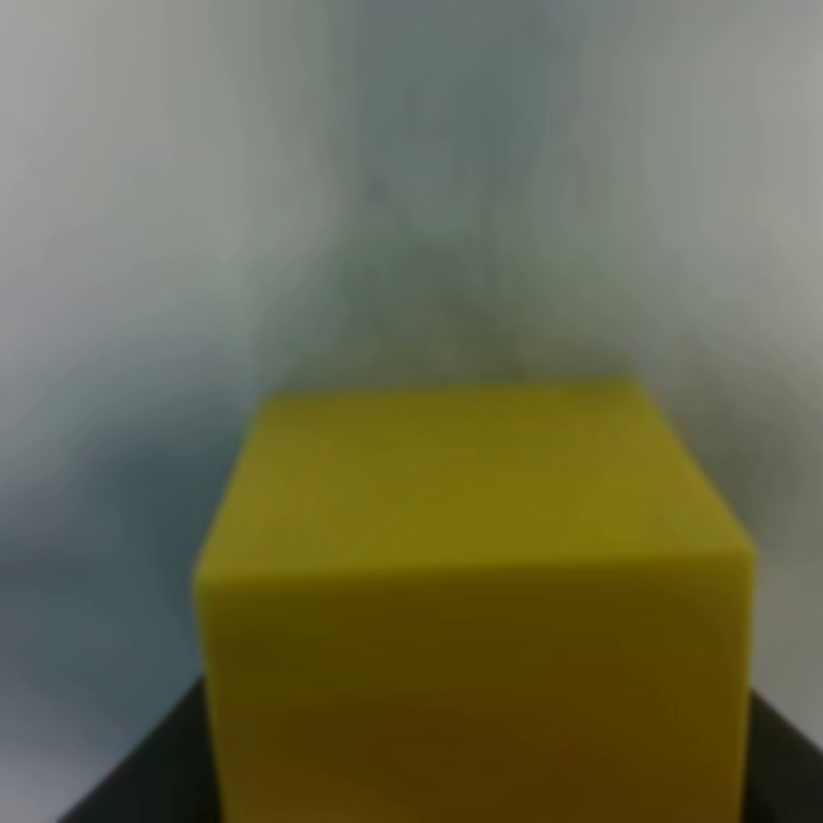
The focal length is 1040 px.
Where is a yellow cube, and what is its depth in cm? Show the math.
Pixel: (472, 595)
Endpoints: (198, 602), (750, 602)
Span in pixels = 750 - 198 = 552 px
Physical span ≈ 4.0 cm
Depth = focal length * physical span / span in pixels = 1040 * 4.0 / 552 = 7.5 cm
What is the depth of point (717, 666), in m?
0.077
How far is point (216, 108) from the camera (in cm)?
10.6
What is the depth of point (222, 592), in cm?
7.3
